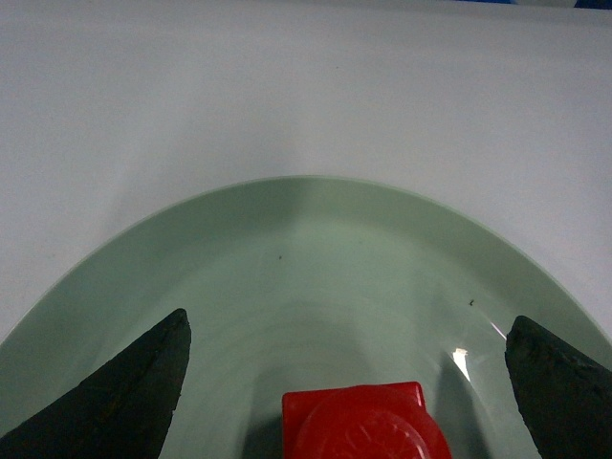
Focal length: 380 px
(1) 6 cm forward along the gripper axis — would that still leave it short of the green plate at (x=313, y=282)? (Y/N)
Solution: N
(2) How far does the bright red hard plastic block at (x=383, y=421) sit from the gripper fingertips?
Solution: 30 mm in a straight line.
